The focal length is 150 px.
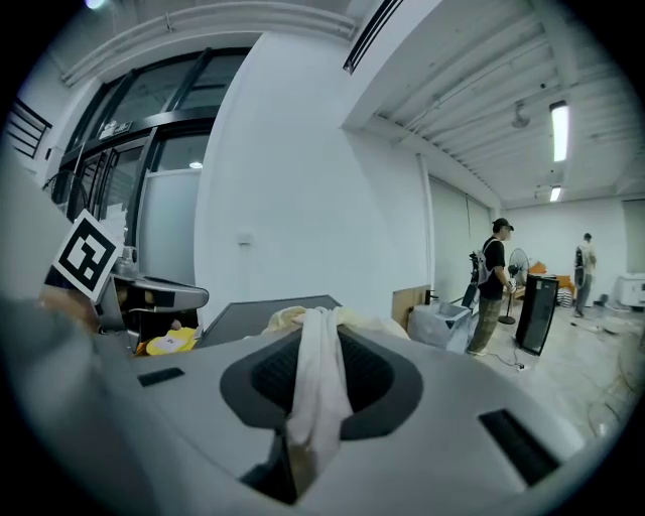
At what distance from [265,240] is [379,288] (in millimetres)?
1083

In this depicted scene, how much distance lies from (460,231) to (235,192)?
3.322 m

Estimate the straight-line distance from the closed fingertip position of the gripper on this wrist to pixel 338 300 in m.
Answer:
1.184

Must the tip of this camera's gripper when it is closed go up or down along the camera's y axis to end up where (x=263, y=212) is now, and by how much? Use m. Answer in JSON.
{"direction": "up", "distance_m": 0.347}

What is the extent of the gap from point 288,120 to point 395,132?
1167 mm

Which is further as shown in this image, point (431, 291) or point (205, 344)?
point (431, 291)

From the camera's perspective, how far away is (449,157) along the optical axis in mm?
1759

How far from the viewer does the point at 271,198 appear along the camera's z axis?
3.463 ft

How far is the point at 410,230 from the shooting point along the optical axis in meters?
1.535

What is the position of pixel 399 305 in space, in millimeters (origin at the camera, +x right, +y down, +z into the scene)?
(765, 555, 1453)

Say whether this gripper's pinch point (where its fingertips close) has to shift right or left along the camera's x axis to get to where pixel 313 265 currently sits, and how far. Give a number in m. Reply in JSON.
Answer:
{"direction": "left", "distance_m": 0.087}

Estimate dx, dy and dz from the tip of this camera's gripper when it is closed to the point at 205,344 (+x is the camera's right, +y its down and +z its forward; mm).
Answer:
(-355, 221, 237)

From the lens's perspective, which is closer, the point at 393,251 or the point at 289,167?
the point at 289,167

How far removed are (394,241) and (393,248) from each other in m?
0.073

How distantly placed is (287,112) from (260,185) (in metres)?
0.800

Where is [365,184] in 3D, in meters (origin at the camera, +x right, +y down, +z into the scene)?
(0.366, -0.634, 1.333)

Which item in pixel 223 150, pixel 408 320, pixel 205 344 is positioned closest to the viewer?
pixel 205 344

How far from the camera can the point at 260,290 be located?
1027 millimetres

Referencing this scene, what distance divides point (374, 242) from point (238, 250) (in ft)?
3.685

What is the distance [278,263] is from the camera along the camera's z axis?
107.3cm

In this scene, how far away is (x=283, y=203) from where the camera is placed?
1086 mm

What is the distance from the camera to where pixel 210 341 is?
0.368 m

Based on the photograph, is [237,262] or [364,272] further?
[364,272]

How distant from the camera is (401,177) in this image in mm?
1509

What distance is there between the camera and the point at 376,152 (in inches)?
54.91

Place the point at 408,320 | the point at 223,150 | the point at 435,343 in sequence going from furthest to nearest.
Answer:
the point at 408,320
the point at 435,343
the point at 223,150

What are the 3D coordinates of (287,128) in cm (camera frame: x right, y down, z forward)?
(-33.2, -107.3, 108.1)
